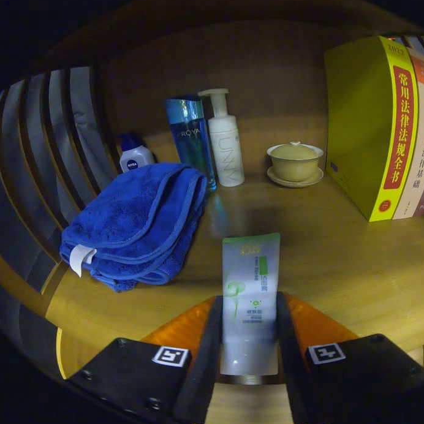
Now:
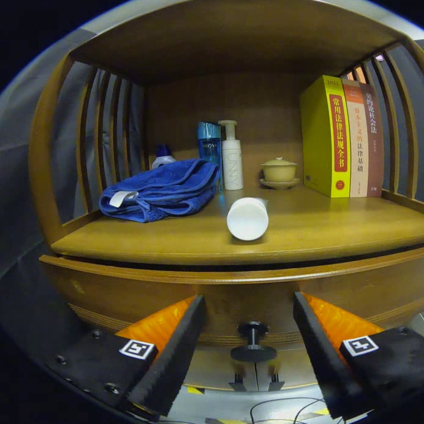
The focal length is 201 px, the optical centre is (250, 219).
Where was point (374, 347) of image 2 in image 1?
on the gripper
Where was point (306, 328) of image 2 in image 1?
on the gripper
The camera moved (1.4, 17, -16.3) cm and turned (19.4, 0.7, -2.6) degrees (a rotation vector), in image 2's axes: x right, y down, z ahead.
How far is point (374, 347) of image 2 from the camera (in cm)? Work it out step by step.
In image 1: it moves with the camera, so can't triangulate
Depth ≈ 5.6 cm
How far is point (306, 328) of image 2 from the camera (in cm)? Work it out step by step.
In image 1: it moves with the camera, so can't triangulate
Depth ≈ 10.2 cm
